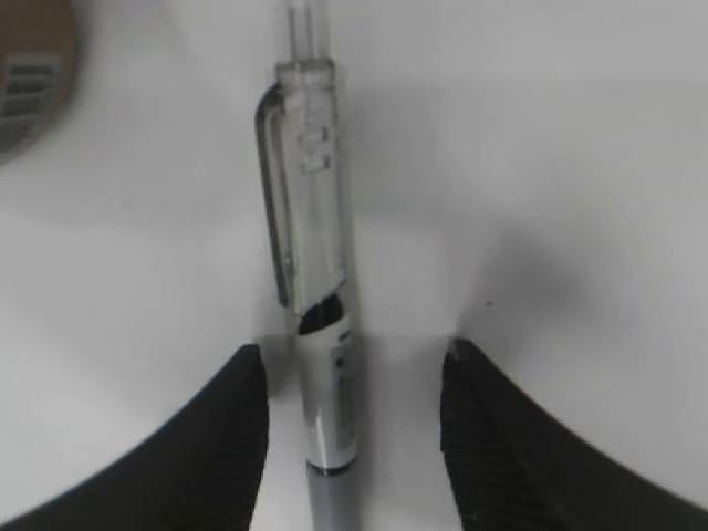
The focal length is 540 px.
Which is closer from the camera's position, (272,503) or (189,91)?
(189,91)

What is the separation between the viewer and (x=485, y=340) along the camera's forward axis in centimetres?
11.7

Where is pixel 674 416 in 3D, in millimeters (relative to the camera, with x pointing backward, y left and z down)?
(-118, -69, 37)

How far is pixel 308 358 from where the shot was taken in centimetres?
11.1

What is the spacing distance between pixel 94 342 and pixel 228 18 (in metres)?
0.078

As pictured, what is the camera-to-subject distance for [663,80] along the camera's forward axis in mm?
98

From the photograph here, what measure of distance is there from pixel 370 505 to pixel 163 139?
9.7cm

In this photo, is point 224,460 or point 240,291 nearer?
point 224,460

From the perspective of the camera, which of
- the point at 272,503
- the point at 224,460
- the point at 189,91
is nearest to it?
the point at 224,460

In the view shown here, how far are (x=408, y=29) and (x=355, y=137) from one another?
2.2cm

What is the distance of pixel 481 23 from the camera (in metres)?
0.098

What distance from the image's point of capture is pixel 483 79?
101 mm

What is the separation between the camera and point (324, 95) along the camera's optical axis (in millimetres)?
97

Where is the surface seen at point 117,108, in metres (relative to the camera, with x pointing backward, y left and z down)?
(-0.109, 0.047, -0.027)

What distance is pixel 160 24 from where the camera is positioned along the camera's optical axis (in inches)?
4.05

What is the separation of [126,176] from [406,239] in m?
0.059

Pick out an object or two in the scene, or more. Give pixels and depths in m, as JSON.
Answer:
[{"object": "pen", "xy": [315, 333], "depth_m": 0.109}]

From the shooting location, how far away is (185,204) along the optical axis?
0.372 ft
